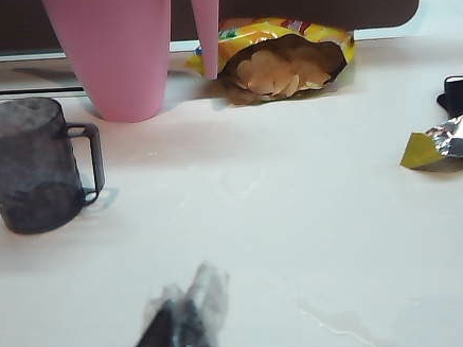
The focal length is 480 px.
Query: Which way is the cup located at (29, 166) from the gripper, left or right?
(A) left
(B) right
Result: A
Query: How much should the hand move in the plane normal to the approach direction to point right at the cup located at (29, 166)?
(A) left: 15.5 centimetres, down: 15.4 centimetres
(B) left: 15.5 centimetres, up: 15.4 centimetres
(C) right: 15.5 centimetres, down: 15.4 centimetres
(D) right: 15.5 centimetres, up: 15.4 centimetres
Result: A
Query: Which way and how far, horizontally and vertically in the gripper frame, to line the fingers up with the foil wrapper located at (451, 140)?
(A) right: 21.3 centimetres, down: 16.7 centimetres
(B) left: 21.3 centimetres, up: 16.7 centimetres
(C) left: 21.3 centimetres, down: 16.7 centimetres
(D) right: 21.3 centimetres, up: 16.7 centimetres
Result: A
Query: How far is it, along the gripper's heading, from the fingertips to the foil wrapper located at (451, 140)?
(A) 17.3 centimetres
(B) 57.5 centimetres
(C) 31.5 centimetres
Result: C
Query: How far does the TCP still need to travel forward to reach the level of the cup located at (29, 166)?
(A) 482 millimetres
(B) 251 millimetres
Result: B
